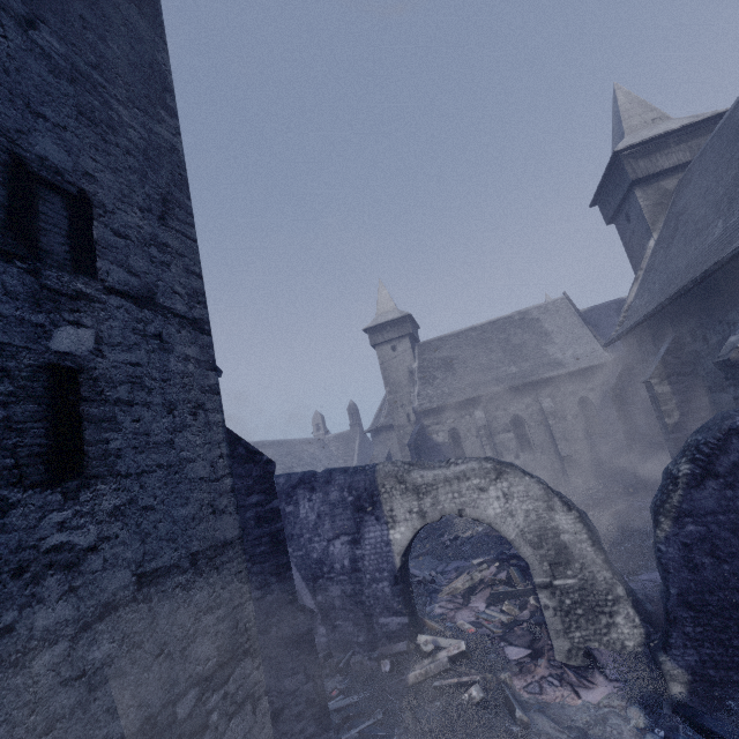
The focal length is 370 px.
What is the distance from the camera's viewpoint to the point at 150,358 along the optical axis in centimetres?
346

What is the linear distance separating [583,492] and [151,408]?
2199 centimetres

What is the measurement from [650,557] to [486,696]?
7.24m

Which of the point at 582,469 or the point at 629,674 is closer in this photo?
the point at 629,674

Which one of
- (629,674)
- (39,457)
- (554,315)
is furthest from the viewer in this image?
(554,315)

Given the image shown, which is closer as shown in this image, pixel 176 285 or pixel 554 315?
pixel 176 285

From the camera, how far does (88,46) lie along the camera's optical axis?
3846 millimetres

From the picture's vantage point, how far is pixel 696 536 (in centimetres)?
564

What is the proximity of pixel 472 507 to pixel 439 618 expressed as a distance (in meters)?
4.24

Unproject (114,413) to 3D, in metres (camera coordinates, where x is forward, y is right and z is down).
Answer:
(2.97, -2.05, 0.36)

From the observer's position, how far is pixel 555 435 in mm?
23234

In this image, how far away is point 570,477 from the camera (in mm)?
22344

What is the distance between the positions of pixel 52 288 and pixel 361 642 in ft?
30.8

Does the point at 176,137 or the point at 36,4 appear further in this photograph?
the point at 176,137

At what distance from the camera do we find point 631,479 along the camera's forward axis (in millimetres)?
20078

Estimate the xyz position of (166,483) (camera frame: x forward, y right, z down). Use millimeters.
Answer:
(3238, -1776, 997)

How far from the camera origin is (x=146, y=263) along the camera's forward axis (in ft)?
12.3

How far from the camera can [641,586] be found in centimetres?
888

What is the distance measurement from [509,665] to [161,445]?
8.05 metres

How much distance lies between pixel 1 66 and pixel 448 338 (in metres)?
30.0

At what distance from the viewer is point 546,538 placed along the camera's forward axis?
7359 mm

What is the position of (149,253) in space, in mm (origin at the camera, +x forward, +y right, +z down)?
(3820, -2274, -1200)

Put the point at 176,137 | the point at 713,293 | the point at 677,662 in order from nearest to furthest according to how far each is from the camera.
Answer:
1. the point at 176,137
2. the point at 677,662
3. the point at 713,293
